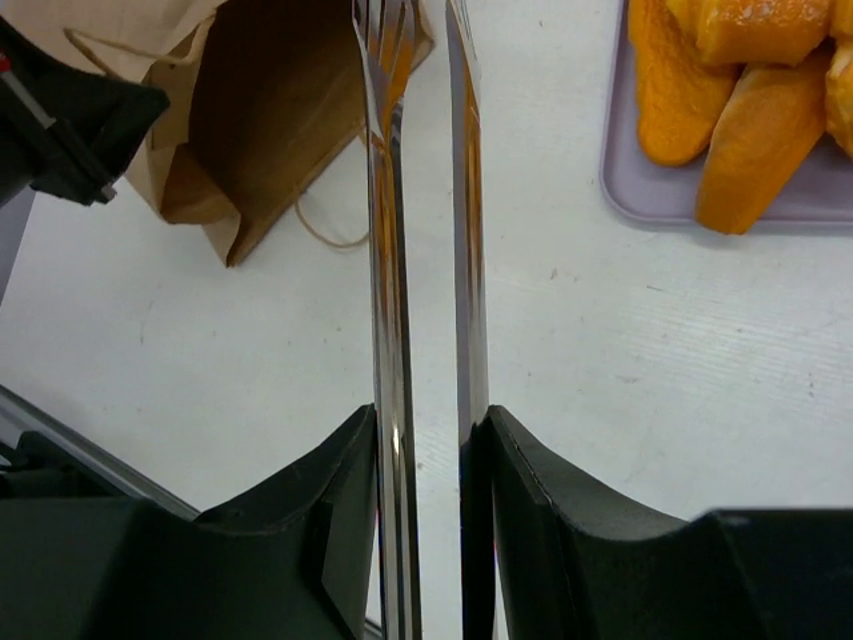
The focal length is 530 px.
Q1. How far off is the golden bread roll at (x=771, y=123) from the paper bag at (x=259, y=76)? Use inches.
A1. 16.4 inches

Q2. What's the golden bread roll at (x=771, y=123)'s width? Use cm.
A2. 4.4 centimeters

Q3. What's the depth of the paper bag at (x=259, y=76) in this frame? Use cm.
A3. 47.7 centimeters

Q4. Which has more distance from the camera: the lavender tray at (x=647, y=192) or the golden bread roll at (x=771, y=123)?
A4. The lavender tray

